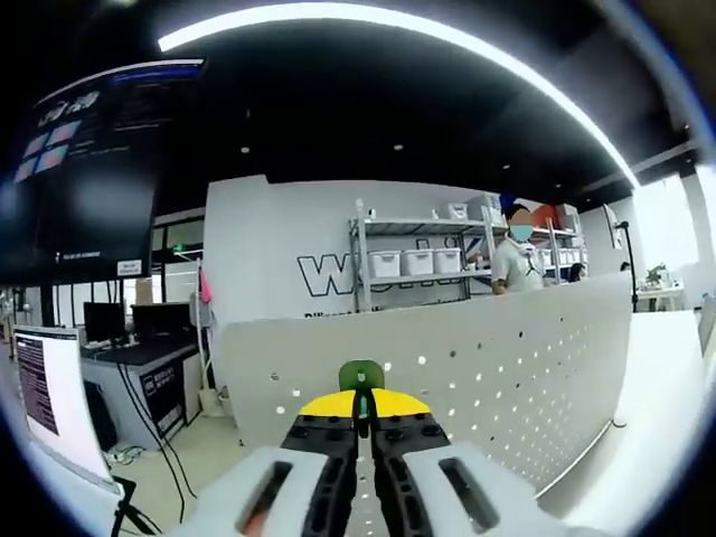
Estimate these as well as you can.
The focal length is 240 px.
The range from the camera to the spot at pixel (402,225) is 94 inches.
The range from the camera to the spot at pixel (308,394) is 6 inches.
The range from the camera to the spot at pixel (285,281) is 99 inches.
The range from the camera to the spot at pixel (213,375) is 78 inches.
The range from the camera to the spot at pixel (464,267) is 108 inches.
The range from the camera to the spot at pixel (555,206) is 140 inches.
